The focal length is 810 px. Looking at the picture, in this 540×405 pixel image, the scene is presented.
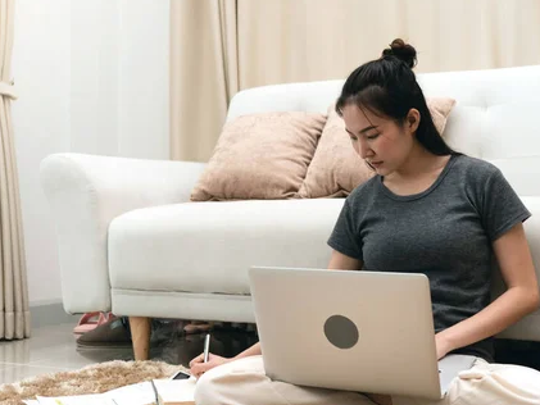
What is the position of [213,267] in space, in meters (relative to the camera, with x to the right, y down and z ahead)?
(-0.14, 0.16, 2.06)

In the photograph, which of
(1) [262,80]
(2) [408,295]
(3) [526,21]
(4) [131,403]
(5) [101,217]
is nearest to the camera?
(2) [408,295]

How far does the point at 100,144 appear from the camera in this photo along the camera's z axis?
352 centimetres

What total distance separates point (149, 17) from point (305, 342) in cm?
258

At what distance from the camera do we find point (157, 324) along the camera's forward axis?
3061 millimetres

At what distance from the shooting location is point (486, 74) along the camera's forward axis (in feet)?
7.84

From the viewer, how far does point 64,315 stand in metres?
3.25

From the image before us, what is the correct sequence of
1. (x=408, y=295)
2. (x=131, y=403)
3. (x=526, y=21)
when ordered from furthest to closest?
(x=526, y=21) → (x=131, y=403) → (x=408, y=295)

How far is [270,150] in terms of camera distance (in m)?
2.39

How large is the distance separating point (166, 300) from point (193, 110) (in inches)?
56.3

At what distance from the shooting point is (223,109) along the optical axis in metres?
3.34

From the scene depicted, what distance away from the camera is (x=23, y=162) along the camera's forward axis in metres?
3.16

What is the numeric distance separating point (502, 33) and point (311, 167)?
964 mm

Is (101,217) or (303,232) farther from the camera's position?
(101,217)

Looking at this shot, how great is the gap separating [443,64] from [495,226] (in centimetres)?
154

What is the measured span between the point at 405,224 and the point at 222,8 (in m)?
2.14

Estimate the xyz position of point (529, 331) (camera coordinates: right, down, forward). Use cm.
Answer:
(55, 27, 170)

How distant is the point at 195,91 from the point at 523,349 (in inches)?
68.6

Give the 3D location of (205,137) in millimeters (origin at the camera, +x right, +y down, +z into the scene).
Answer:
(-271, -274, 3417)

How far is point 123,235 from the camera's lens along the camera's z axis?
86.2 inches

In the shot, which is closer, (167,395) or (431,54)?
(167,395)

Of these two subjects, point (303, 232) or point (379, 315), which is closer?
point (379, 315)

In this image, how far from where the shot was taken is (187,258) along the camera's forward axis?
210cm
